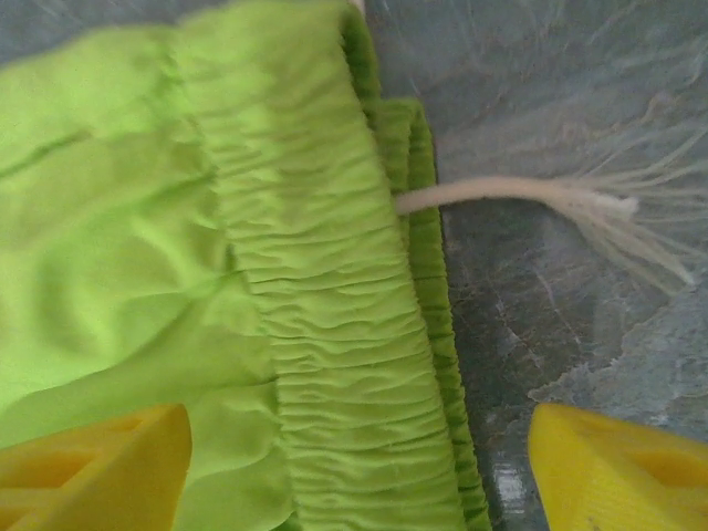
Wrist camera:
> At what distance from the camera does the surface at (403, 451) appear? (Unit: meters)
The surface at (403, 451) sits about 0.106 m away.
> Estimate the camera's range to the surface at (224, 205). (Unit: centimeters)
10.6 cm, roughly.
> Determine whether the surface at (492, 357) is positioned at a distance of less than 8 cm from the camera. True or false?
false
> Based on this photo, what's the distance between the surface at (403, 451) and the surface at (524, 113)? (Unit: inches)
4.0 in
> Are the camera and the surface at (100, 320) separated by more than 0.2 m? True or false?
false
